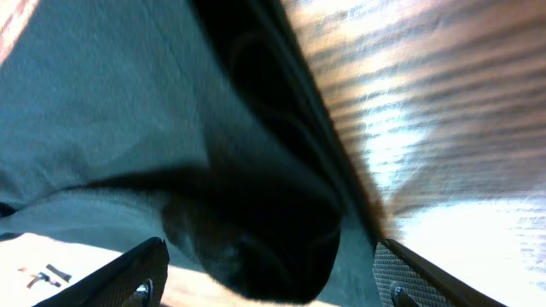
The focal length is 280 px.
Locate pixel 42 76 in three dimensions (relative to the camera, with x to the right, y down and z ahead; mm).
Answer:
(-111, -37, 133)

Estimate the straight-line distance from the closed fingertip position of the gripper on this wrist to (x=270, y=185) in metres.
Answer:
0.025

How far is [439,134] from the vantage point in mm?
74

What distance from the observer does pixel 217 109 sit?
96mm

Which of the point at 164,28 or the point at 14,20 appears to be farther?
the point at 14,20

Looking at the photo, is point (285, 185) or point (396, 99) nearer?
point (396, 99)

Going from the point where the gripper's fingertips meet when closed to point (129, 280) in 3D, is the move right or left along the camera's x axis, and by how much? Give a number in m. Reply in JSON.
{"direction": "left", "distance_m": 0.036}

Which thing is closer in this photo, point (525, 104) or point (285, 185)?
point (525, 104)

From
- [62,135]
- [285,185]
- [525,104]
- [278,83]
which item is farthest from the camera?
[62,135]

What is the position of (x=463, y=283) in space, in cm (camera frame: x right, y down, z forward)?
(4.4, 3.0, 6.2)

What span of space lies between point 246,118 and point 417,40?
53mm

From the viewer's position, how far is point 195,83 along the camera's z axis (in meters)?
0.093

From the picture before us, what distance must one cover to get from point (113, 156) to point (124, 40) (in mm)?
75

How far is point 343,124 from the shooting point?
0.086 m

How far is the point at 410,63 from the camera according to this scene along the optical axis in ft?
0.217

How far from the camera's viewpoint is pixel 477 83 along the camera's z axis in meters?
0.063

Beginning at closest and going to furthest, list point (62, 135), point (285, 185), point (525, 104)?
point (525, 104) < point (285, 185) < point (62, 135)

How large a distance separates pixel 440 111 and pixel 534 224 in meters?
0.046

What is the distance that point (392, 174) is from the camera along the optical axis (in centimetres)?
8.9

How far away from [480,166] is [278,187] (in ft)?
0.207

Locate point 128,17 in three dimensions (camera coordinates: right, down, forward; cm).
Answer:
(-4.7, -4.4, 9.0)

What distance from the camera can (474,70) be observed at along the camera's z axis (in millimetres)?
61

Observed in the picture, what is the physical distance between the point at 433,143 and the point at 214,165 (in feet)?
0.258

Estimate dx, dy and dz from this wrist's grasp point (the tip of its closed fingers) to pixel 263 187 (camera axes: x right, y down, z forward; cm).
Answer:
(-0.3, -2.1, 1.4)

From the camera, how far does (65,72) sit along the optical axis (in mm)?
123

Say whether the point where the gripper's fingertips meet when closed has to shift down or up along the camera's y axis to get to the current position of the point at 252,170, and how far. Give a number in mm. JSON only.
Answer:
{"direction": "up", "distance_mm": 28}

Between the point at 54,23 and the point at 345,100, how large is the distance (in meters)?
0.116
